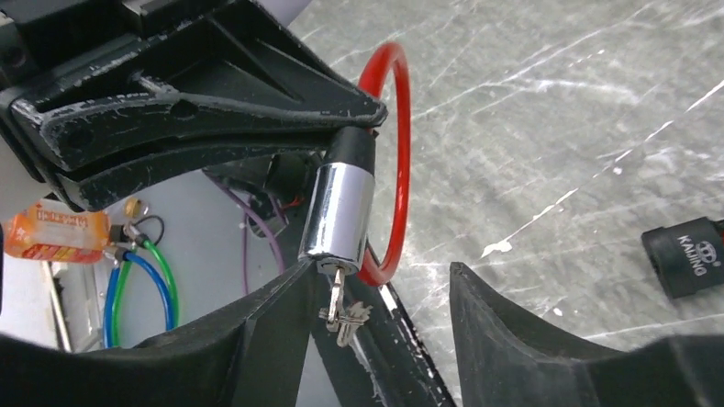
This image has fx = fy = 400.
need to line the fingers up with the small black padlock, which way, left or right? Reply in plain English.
Measured against the claw, the small black padlock lies right.
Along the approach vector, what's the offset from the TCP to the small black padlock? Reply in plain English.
The remaining forward travel before the fingers are even with the small black padlock is 0.087 m.
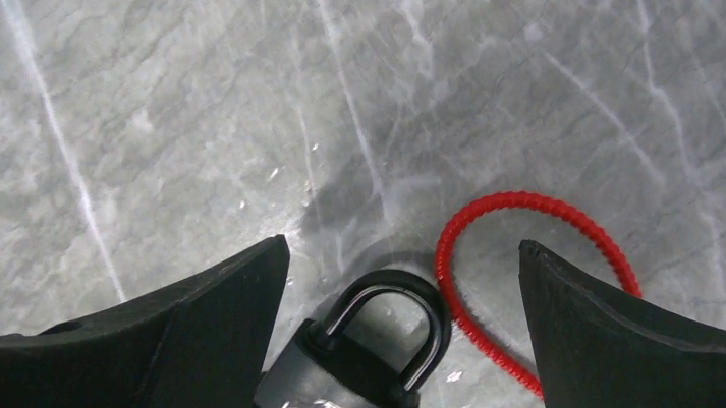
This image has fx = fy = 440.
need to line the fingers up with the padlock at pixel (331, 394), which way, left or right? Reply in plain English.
Measured against the claw, the padlock lies left.
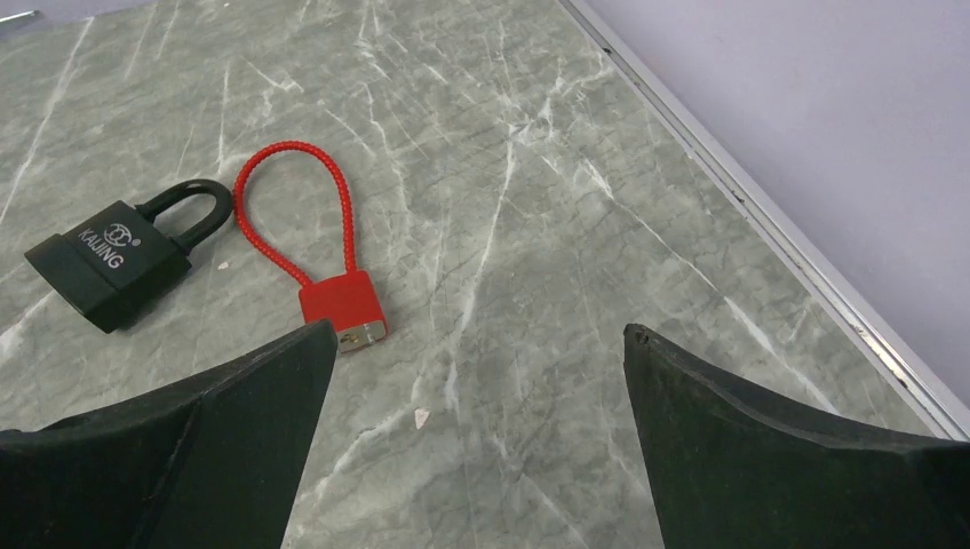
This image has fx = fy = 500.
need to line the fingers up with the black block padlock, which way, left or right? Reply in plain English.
Measured against the claw, the black block padlock lies left.
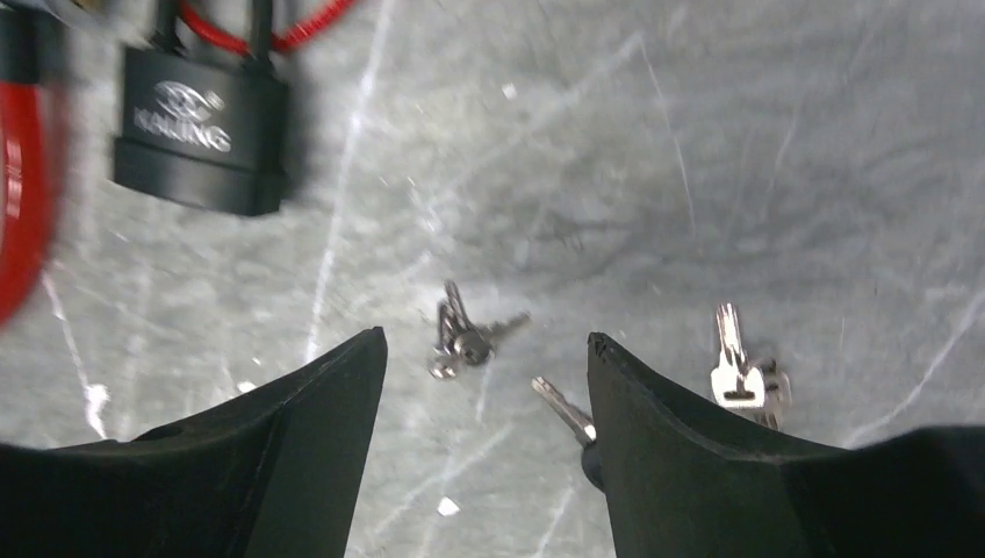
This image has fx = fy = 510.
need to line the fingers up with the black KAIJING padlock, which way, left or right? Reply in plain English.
Measured against the claw, the black KAIJING padlock lies left.
